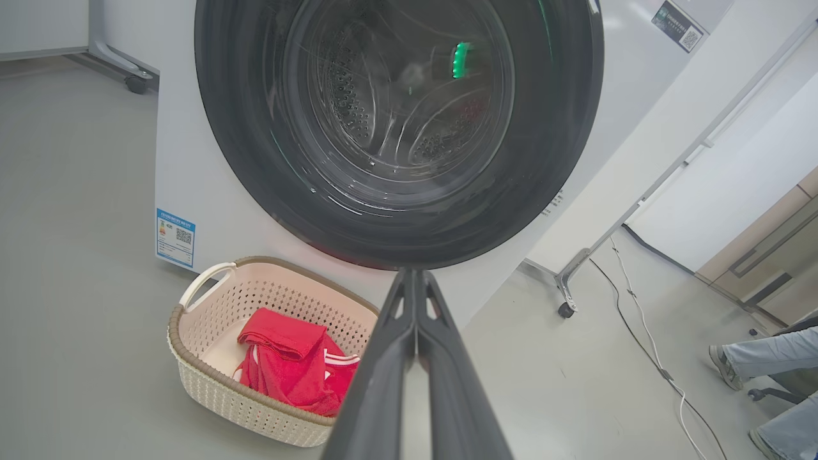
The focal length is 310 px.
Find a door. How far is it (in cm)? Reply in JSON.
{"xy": [396, 128], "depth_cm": 44.0}
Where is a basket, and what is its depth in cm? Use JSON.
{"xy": [210, 376], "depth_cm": 34.1}
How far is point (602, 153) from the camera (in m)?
0.418
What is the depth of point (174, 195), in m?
0.479
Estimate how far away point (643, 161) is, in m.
0.983
